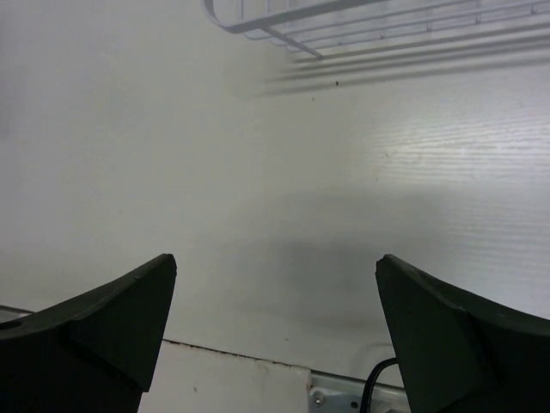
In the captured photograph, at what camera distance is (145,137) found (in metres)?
0.347

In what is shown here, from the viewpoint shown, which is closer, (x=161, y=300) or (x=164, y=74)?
(x=161, y=300)

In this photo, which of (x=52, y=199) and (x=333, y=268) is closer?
(x=333, y=268)

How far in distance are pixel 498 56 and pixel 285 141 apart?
0.165 metres

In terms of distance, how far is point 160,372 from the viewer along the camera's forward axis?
1.208 feet

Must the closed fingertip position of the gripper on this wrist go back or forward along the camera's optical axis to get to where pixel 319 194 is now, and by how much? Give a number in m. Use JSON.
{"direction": "forward", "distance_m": 0.136}

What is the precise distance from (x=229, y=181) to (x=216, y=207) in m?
0.028

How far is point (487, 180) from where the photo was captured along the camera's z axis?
0.238 meters

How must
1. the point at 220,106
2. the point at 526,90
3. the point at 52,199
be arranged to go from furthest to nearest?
the point at 52,199 → the point at 220,106 → the point at 526,90

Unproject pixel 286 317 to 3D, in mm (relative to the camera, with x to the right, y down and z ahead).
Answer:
(5, 97, 307)

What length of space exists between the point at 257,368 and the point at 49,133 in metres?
0.362

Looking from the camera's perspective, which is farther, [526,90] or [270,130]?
[270,130]

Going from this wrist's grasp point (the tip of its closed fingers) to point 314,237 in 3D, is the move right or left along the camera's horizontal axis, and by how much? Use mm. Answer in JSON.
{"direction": "right", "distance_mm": 32}

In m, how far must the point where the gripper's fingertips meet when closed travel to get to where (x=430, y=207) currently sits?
0.158

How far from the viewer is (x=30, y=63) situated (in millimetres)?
402

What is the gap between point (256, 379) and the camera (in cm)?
32.1

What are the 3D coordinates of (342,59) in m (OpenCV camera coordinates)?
(0.049, -0.120, 0.267)

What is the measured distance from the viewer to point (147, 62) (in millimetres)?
331

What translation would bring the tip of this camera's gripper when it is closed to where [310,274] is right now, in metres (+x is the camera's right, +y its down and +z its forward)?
(0.028, 0.034, 0.146)

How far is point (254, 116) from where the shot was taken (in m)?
0.300

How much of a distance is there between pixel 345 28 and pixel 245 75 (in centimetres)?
9.3

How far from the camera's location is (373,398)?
0.282 m

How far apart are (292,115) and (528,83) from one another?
169 mm

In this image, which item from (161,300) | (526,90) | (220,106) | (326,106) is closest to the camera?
(161,300)

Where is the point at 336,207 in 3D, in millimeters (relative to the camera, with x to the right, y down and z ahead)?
(46, -2, 281)

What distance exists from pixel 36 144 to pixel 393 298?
1.512ft

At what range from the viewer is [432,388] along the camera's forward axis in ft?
0.314
